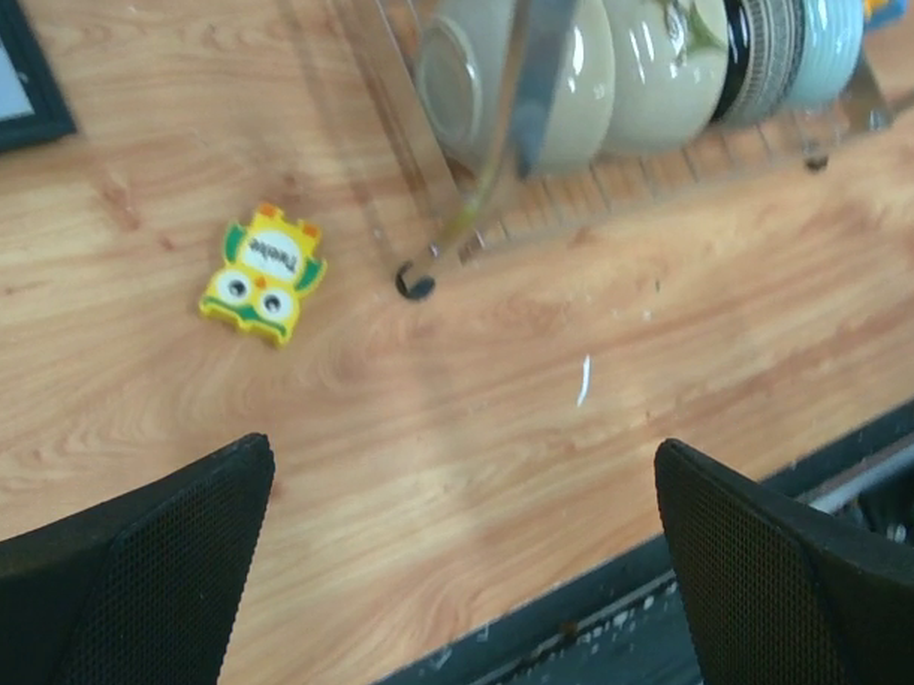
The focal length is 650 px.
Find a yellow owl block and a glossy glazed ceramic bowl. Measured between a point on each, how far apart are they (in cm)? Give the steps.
Yellow owl block: pixel (268, 275), depth ≈ 34.1 cm
Glossy glazed ceramic bowl: pixel (669, 33), depth ≈ 31.2 cm
Difference in the image plane ≈ 23.3 cm
Depth difference = 34.1 - 31.2 = 2.9 cm
Total distance = √(difference in the image plane² + depth difference²) = √(23.3² + 2.9²) = 23.5 cm
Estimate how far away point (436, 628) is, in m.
0.357
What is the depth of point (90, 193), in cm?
33.3
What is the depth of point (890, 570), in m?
0.072
